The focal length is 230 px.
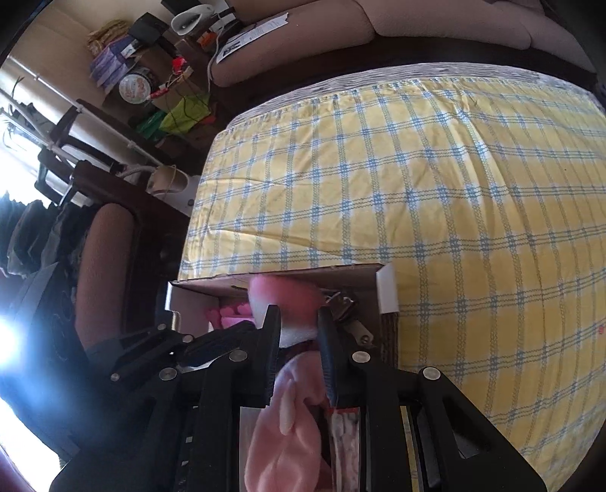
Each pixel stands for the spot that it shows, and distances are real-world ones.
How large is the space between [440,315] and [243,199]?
23.0cm

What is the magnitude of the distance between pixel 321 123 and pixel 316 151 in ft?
0.16

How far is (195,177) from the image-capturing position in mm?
996

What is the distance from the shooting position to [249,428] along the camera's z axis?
128 mm

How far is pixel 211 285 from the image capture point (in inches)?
7.07

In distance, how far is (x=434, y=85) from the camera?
19.6cm

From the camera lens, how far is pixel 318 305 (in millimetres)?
130

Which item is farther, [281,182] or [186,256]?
[186,256]

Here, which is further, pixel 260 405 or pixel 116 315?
pixel 116 315

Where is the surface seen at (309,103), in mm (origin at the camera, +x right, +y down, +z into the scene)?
(16, -204, 275)

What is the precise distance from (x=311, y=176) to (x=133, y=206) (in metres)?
0.65

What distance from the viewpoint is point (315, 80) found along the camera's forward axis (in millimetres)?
685

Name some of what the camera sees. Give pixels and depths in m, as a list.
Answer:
- pale pink soft cloth (288,435): 0.111 m

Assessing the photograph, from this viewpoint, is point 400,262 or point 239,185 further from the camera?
point 239,185

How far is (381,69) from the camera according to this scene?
249 millimetres

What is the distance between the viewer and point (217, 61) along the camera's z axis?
0.60 meters

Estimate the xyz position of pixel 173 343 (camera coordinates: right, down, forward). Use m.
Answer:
(-0.083, 0.061, 0.130)

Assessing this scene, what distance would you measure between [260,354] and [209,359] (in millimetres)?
77
